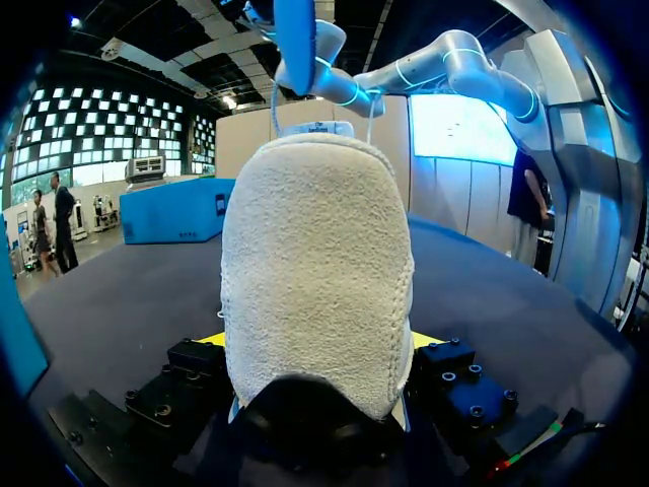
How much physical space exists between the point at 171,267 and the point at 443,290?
389mm

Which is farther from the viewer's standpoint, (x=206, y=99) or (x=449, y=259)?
(x=206, y=99)

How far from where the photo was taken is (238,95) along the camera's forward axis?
523.3 centimetres

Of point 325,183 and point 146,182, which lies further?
point 146,182

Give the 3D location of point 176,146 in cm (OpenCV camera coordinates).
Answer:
(-453.8, -317.7, 499.6)

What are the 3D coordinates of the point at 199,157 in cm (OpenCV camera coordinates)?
(-397.0, -292.3, 564.3)

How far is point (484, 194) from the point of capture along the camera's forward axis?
6.360 feet

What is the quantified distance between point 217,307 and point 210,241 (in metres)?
0.282

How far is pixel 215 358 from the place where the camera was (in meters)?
0.062

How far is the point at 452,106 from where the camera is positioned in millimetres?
1402

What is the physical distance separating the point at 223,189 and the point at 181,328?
45.2cm

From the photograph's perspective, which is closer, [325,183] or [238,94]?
[325,183]

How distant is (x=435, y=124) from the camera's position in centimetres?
160.5

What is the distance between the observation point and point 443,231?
517 mm

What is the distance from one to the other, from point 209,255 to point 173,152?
7.028 m

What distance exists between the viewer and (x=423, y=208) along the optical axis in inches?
84.60

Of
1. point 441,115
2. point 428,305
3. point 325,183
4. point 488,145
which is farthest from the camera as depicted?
point 441,115

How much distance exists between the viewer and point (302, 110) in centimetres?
208.6

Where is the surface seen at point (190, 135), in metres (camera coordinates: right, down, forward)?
(-4.271, -3.647, 5.246)

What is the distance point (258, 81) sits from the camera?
4623 mm

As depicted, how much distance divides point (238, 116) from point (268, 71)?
3611 millimetres

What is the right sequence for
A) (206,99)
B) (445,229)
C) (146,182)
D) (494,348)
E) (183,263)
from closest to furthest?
(494,348), (183,263), (445,229), (146,182), (206,99)

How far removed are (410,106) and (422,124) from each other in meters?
0.267
